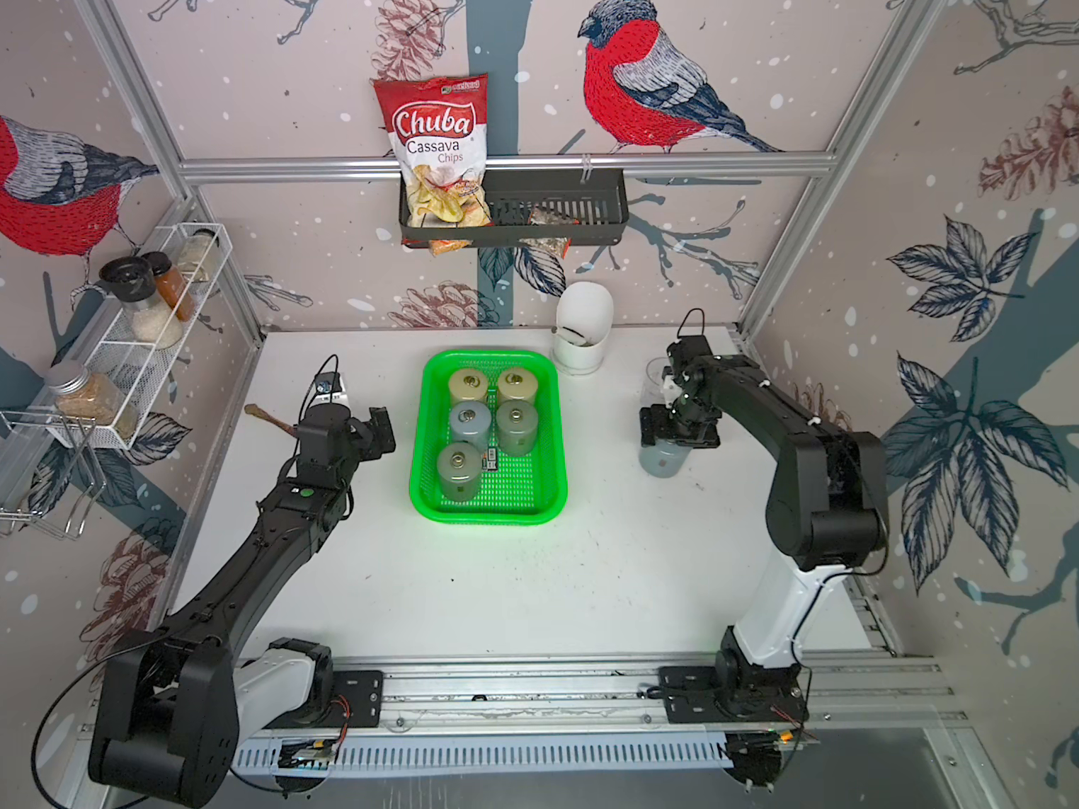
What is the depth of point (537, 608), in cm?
83.4
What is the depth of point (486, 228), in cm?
89.9
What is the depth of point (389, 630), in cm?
82.6
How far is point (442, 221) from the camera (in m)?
0.872
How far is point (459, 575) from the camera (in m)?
0.862
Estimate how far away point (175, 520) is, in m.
0.956
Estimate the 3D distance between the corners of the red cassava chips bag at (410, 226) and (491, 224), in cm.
14.1
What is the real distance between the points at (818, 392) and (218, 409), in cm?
126.0
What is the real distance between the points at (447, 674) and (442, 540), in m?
0.207
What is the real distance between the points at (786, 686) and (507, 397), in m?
0.596
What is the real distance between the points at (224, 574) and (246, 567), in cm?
2.2
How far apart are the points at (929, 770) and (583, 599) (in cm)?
50.0
